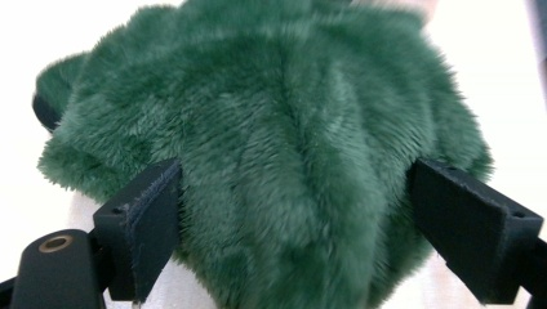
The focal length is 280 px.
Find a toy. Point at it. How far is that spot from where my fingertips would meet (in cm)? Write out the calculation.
Where the fingertips would meet: at (297, 173), depth ≈ 11.4 cm
Toy: at (293, 93), depth ≈ 9.6 cm
Forward = object depth − fingertip depth = 9.6 − 11.4 = -1.8 cm
Right of the fingertips ≈ -0.3 cm
Down from the fingertips ≈ -2.8 cm
Straight-line distance = √(forward² + right² + down²) = √((-1.8)² + (-0.3)² + (-2.8)²) = 3.3 cm
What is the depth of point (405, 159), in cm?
9.6
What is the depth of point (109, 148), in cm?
9.7
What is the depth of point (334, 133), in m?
0.091
